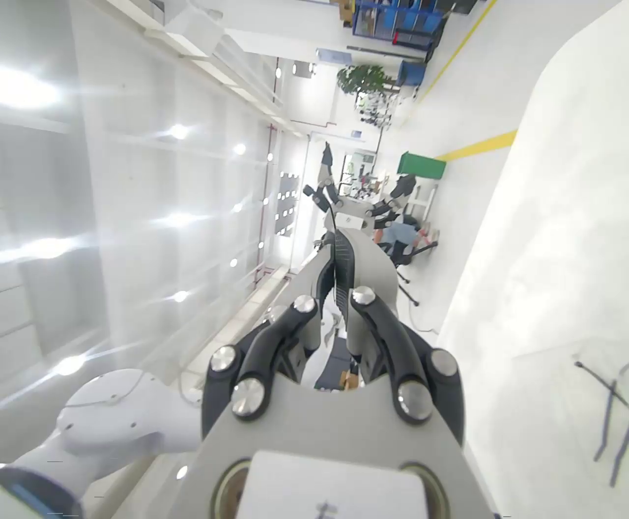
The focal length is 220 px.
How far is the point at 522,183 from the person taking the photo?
34.5 cm

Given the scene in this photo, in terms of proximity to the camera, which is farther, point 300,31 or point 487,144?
point 300,31

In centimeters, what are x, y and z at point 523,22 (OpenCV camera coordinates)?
(138.6, -161.1, 158.9)

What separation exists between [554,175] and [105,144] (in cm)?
527.4

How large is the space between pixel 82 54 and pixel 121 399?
5.377 meters

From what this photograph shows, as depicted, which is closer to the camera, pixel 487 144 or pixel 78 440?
pixel 78 440

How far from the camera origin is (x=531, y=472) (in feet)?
0.745

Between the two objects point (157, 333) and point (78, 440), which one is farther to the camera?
point (157, 333)

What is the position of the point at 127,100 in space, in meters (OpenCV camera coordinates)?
(-3.469, -2.391, 3.678)

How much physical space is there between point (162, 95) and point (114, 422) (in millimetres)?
5670

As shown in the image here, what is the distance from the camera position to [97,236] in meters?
3.514

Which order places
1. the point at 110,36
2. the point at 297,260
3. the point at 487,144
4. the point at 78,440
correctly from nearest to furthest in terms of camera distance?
1. the point at 78,440
2. the point at 487,144
3. the point at 110,36
4. the point at 297,260

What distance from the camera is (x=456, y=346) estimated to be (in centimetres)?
40.2

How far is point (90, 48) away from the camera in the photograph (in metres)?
3.254

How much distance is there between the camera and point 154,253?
4.343 meters

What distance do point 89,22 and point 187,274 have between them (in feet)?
14.697

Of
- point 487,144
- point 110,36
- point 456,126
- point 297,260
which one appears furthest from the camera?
point 297,260

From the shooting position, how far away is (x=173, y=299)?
4890 mm

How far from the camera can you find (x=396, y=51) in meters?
3.937

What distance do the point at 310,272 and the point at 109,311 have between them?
549.3 cm

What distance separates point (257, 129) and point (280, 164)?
1233 mm

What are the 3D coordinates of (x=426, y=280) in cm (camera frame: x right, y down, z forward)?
(96.1, 38.7, 224.8)

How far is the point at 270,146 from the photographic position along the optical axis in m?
7.198
